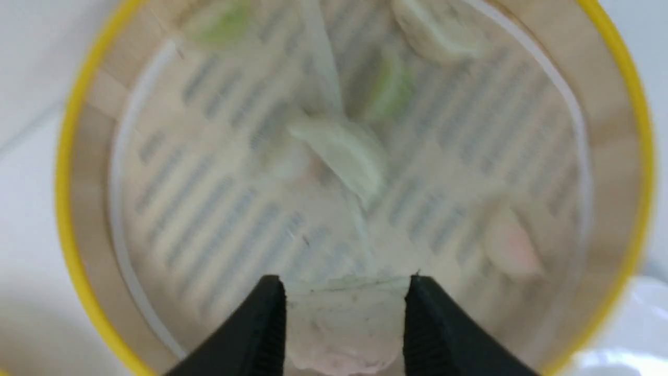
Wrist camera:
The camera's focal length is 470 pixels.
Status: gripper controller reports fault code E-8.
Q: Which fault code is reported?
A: The reported fault code is E-8.
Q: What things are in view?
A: There is a round basket with a yellow rim and slatted base, several whitish, pinkish and green dumpling-like pieces, dark gripper fingers, and a pale surface around the basket.
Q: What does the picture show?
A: A dark two-fingered gripper is at a pale pinkish-white piece over a round, yellow-rimmed steamer-like basket holding several whitish and green dumpling-like pieces.
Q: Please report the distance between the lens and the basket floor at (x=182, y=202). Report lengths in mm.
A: The distance between the camera and the basket floor at (x=182, y=202) comes out to 223 mm.
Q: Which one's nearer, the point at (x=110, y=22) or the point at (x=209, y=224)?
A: Out of the point at (x=110, y=22) and the point at (x=209, y=224), closest to the camera is the point at (x=110, y=22).
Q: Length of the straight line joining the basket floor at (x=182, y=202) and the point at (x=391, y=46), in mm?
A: The 3D distance between the basket floor at (x=182, y=202) and the point at (x=391, y=46) comes to 126 mm.
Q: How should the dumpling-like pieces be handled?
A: Grip each one gently from both sides, lift it straight up, and avoid squeezing hard in case it is soft.
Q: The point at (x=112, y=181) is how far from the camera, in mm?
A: From the lens, the point at (x=112, y=181) is about 217 mm away.
